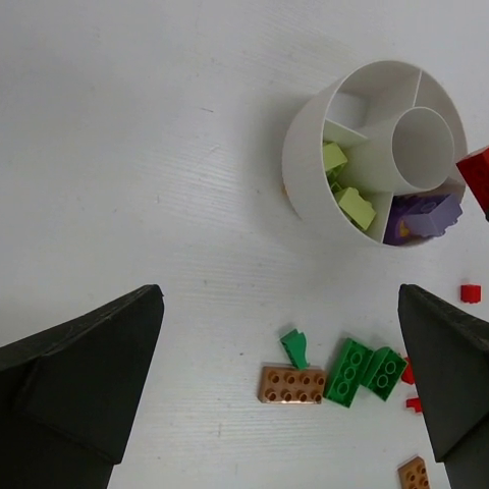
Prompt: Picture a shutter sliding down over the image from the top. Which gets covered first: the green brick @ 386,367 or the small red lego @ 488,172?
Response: the small red lego

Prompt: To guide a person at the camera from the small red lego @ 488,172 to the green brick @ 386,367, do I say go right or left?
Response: left

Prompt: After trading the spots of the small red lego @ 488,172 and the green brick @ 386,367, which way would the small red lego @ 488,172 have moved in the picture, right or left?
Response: left

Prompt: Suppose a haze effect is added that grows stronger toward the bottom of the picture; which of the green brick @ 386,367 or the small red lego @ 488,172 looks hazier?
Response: the green brick

